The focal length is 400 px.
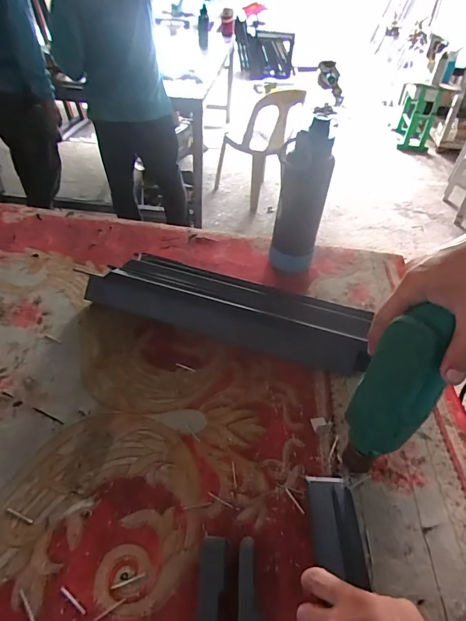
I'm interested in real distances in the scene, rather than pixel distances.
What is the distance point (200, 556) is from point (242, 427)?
6.75 inches

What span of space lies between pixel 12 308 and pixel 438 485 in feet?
2.356

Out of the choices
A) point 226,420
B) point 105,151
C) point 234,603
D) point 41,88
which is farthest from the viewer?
point 105,151

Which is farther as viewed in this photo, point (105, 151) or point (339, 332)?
point (105, 151)

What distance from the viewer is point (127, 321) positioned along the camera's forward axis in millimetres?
695

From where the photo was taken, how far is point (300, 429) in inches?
22.38

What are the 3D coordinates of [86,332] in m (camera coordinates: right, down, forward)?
(-0.245, 0.037, 0.668)

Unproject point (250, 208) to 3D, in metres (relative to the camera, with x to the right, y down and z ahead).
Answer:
(0.119, -0.700, 2.740)

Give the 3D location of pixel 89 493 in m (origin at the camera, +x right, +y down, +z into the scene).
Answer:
(-0.174, 0.222, 0.484)

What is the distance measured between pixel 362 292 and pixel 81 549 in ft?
2.130

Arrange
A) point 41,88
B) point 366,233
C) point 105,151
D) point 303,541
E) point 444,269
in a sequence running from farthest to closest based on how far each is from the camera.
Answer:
point 366,233 → point 105,151 → point 41,88 → point 303,541 → point 444,269

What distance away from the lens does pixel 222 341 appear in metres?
0.681

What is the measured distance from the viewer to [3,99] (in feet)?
4.995

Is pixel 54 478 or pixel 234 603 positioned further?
pixel 54 478

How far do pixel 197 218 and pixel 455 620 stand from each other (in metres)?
2.079

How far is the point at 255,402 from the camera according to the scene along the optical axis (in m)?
0.605

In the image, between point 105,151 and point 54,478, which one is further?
point 105,151

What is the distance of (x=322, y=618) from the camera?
0.357m

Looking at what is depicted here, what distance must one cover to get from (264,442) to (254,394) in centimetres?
8.3

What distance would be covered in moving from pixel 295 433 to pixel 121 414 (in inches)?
9.78

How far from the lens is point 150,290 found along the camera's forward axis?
670 millimetres

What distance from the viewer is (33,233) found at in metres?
0.851

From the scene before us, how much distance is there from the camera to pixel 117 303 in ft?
2.299
